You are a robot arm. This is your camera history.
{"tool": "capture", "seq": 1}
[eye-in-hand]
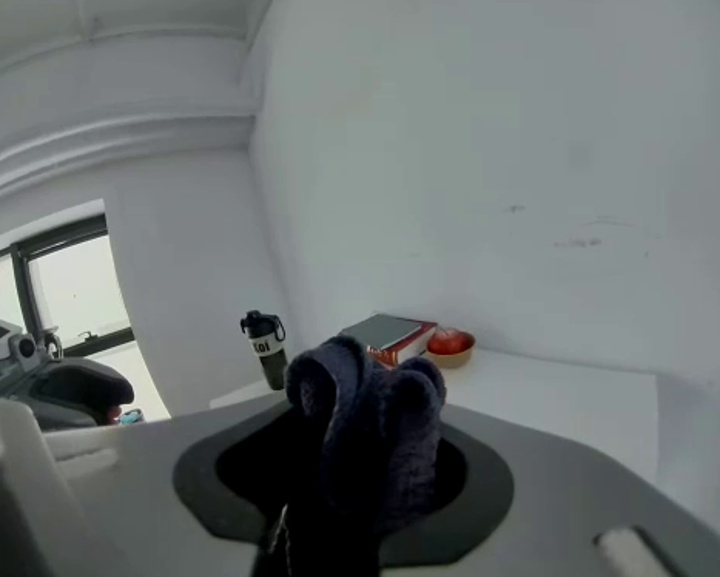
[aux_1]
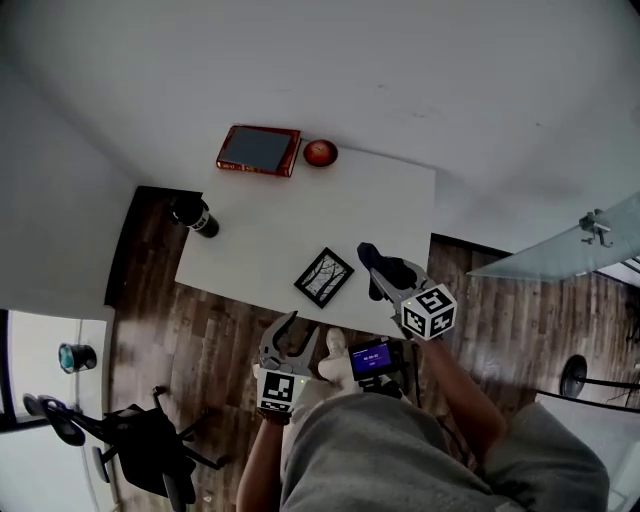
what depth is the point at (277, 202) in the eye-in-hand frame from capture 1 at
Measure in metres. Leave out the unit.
1.294
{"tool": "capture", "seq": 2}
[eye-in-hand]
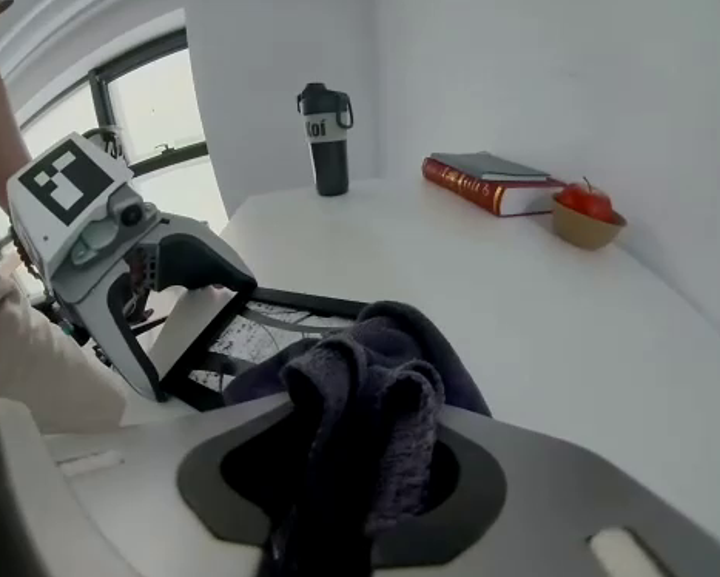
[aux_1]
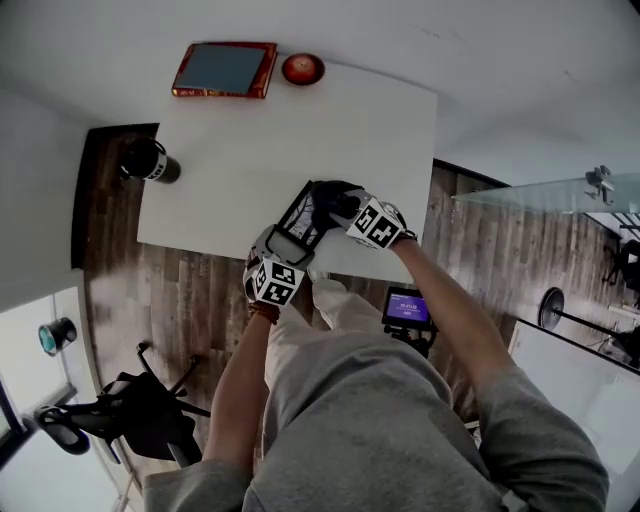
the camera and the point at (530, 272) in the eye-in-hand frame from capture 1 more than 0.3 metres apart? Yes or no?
yes
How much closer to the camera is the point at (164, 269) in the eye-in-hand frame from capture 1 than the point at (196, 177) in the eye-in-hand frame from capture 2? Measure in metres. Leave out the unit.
0.244
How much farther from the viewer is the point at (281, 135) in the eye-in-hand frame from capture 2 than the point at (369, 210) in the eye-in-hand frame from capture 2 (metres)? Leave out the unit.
0.814
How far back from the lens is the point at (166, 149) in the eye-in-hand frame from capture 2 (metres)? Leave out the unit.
1.256
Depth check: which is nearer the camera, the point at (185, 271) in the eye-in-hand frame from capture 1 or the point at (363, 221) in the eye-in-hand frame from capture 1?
point at (363, 221) in the eye-in-hand frame from capture 1
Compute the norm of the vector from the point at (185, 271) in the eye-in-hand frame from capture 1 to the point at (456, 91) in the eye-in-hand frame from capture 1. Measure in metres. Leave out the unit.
1.642
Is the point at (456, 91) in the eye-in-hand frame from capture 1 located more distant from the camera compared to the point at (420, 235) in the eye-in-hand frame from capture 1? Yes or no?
no
